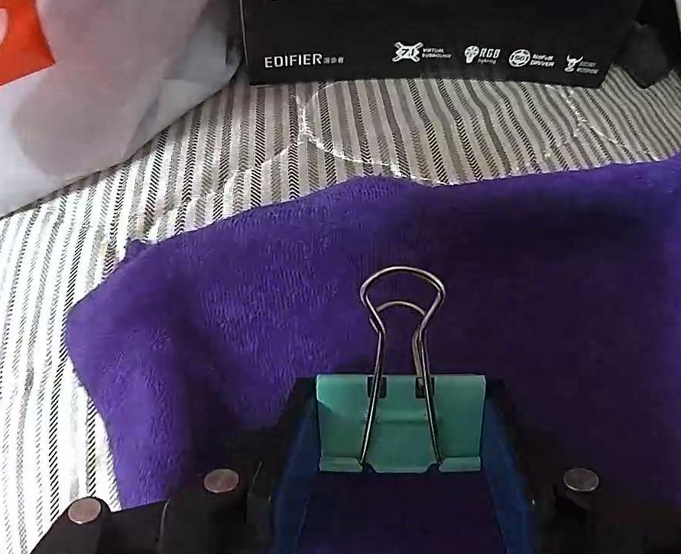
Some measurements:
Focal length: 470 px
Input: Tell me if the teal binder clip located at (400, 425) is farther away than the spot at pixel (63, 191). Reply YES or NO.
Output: NO
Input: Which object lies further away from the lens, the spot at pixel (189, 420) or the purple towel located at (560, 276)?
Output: The purple towel located at (560, 276)
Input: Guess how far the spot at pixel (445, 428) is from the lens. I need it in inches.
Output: Around 4.2 in
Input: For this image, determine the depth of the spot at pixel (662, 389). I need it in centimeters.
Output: Around 13.9 cm
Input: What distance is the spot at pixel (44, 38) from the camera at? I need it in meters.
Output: Around 0.109 m
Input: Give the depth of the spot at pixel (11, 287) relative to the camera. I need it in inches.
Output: Around 6.5 in
